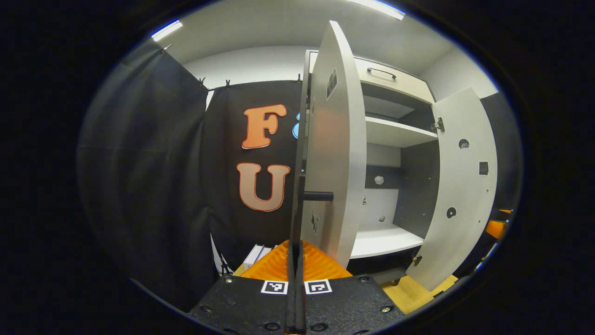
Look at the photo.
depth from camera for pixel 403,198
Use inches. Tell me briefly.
Pixel 403,198 sits 7.0 in from the camera.

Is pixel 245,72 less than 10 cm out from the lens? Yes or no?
no

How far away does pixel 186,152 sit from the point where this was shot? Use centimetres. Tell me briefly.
Pixel 186,152 appears at a camera distance of 20.4 cm.

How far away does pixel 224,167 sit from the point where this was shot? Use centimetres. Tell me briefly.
The z-distance from the camera to pixel 224,167 is 21.6 cm.

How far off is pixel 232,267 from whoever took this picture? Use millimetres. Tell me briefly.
The z-distance from the camera to pixel 232,267 is 212 mm.

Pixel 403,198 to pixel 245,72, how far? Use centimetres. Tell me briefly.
Taking depth into account, pixel 403,198 and pixel 245,72 are 38.3 cm apart.

